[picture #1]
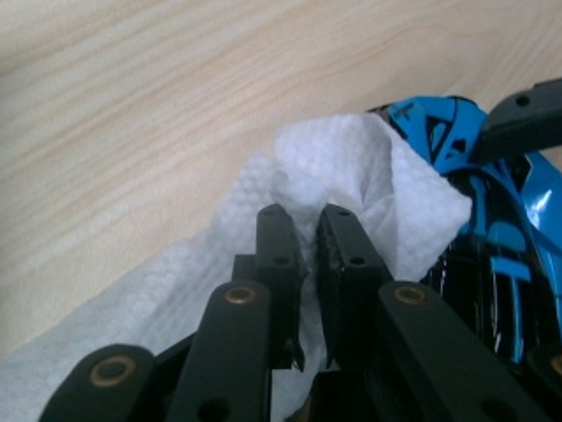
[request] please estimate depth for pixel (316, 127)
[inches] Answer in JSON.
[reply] {"value_in": 4.3}
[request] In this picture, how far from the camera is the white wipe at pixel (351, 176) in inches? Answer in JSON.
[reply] {"value_in": 4.0}
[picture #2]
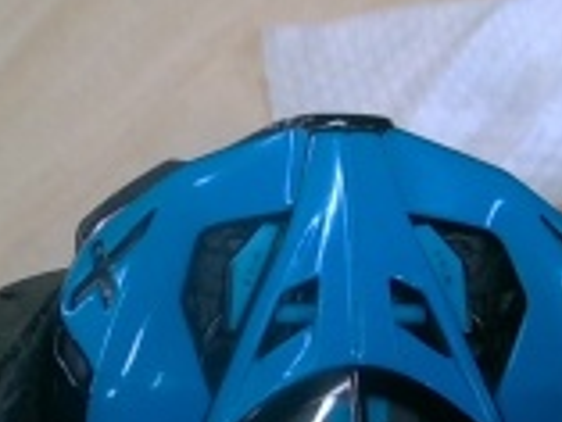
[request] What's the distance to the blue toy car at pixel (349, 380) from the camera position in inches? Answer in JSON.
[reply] {"value_in": 2.8}
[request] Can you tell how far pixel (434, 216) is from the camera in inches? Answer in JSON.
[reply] {"value_in": 3.2}
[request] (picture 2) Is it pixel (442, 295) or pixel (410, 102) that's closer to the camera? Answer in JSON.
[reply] {"value": "pixel (442, 295)"}
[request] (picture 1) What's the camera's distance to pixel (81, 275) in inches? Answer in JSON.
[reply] {"value_in": 4.0}
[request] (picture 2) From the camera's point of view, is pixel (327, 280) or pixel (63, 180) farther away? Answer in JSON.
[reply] {"value": "pixel (63, 180)"}
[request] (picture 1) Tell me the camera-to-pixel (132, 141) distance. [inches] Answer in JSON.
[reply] {"value_in": 4.5}
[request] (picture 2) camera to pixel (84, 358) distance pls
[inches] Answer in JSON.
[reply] {"value_in": 3.0}
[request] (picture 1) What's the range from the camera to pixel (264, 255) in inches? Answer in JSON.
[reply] {"value_in": 3.0}
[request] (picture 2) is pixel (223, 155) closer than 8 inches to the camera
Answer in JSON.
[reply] {"value": true}
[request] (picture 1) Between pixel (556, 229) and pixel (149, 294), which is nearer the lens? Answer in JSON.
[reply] {"value": "pixel (149, 294)"}
